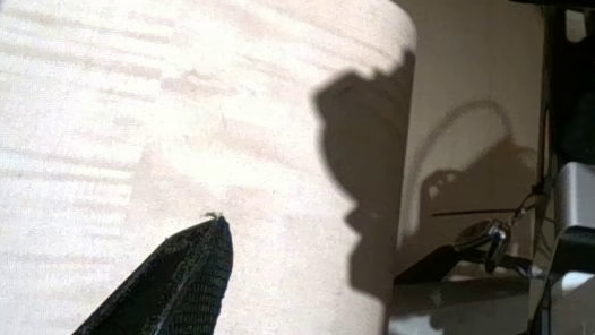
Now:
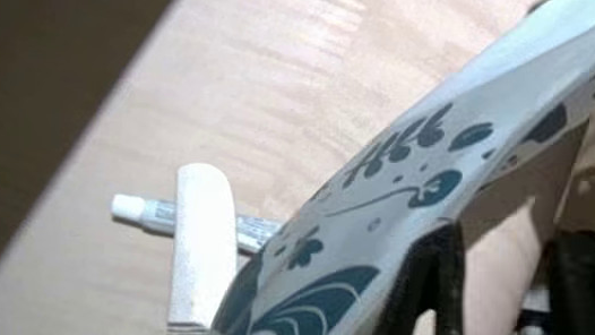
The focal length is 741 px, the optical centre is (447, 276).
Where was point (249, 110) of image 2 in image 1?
[30, 329]
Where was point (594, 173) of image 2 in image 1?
[439, 177]
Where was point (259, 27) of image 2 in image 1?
[18, 232]
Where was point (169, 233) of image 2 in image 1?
out of view
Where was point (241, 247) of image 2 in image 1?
out of view
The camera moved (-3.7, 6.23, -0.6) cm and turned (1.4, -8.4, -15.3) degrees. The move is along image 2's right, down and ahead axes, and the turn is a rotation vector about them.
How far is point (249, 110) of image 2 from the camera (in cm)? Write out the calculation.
Same point in image 1: (30, 329)
Lens distortion: small
Corrected for the turn = (30, 329) rotated by (-1.4, 8.4, 15.3) degrees = (160, 252)
Shift in y = 252 − 110 = 142 px
Pixels from centre = 252 − 276 = -24 px
Depth = (focal length × move down − pixels from centre × move ahead) ÷ shift = (741 × 6.23 − (-24) × (-0.6)) ÷ 142 = (4616.43 − 14.4) ÷ 142 = 4602.03 ÷ 142 = 32.4 cm
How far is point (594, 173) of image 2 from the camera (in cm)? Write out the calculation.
Same point in image 1: (439, 177)
Lens distortion: small
Corrected for the turn = (439, 177) rotated by (-1.4, 8.4, 15.3) degrees = (571, 210)
Shift in y = 210 − 173 = 37 px
Pixels from centre = 210 − 276 = -66 px
Depth = (focal length × move down − pixels from centre × move ahead) ÷ shift = (741 × 6.23 − (-66) × (-0.6)) ÷ 37 = (4616.43 − 39.6) ÷ 37 = 4576.83 ÷ 37 = 123.7 cm
